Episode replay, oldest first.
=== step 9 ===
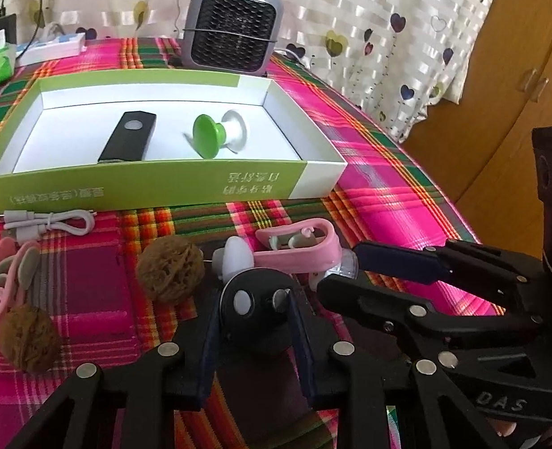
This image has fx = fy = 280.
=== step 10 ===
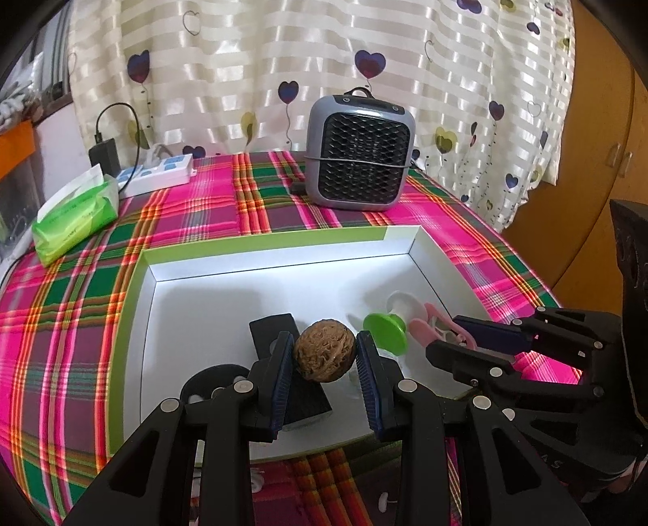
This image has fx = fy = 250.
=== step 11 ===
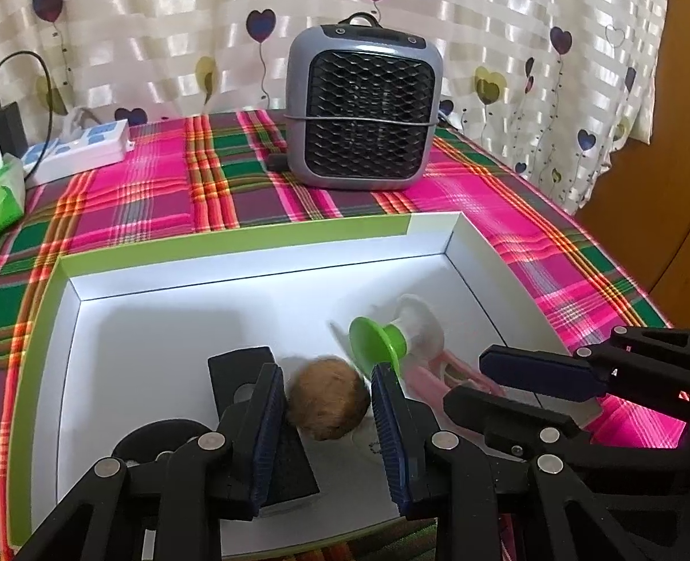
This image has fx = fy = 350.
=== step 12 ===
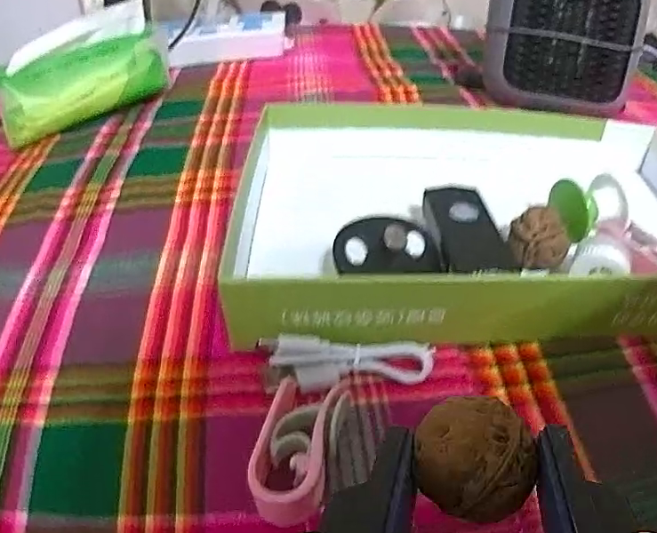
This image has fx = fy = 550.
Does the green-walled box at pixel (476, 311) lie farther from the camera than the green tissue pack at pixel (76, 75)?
No
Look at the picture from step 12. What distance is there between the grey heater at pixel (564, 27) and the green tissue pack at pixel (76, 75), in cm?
The grey heater at pixel (564, 27) and the green tissue pack at pixel (76, 75) sit about 35.6 cm from each other.
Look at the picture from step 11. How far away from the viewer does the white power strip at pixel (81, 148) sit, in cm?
Along the camera's viewing axis, the white power strip at pixel (81, 148) is 26.3 cm out.
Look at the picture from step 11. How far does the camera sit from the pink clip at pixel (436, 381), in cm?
The pink clip at pixel (436, 381) appears at a camera distance of 14.2 cm.
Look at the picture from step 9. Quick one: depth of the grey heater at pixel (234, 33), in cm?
The camera is separated from the grey heater at pixel (234, 33) by 27.0 cm.
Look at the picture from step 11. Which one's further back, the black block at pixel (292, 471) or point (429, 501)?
Checking the black block at pixel (292, 471) against point (429, 501), the farther from the camera turns out to be the black block at pixel (292, 471).
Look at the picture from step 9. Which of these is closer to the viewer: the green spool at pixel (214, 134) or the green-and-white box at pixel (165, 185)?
In the depth comparison of the green spool at pixel (214, 134) and the green-and-white box at pixel (165, 185), the closer one is the green-and-white box.
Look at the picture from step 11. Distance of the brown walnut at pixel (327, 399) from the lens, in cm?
The depth at the brown walnut at pixel (327, 399) is 10.4 cm.
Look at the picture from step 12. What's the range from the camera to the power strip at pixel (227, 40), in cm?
Measured from the camera, the power strip at pixel (227, 40) is 45.2 cm away.
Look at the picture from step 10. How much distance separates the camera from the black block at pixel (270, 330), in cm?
The z-distance from the camera to the black block at pixel (270, 330) is 13.7 cm.
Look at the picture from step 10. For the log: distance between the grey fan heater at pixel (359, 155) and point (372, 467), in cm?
Taking depth into account, the grey fan heater at pixel (359, 155) and point (372, 467) are 26.6 cm apart.
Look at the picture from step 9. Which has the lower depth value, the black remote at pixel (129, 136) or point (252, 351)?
In the comparison between the black remote at pixel (129, 136) and point (252, 351), the closer to the camera is point (252, 351).
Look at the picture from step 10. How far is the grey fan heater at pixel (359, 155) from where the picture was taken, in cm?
From the lens, the grey fan heater at pixel (359, 155) is about 23.7 cm away.
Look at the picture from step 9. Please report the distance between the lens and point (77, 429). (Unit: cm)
Point (77, 429) lies at roughly 3.7 cm from the camera.
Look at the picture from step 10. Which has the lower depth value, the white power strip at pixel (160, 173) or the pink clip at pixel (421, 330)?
Between the white power strip at pixel (160, 173) and the pink clip at pixel (421, 330), the one closer to the camera is the pink clip.
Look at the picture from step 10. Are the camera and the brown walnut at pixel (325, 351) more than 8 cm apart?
Yes
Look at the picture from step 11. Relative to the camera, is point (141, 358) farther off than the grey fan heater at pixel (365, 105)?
No
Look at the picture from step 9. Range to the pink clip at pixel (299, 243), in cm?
The pink clip at pixel (299, 243) sits 13.5 cm from the camera.
